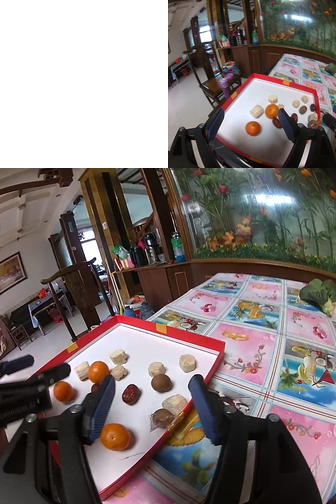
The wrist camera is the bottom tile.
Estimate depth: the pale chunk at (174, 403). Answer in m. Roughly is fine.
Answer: Approximately 0.16 meters
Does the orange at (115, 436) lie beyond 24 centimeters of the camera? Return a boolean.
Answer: False
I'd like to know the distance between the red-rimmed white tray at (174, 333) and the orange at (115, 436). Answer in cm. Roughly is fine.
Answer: Approximately 19 centimeters
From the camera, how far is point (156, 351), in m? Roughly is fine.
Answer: Approximately 0.26 meters
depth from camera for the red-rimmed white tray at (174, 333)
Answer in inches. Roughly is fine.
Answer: Approximately 11 inches
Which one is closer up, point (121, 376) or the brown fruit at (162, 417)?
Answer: The brown fruit at (162, 417)
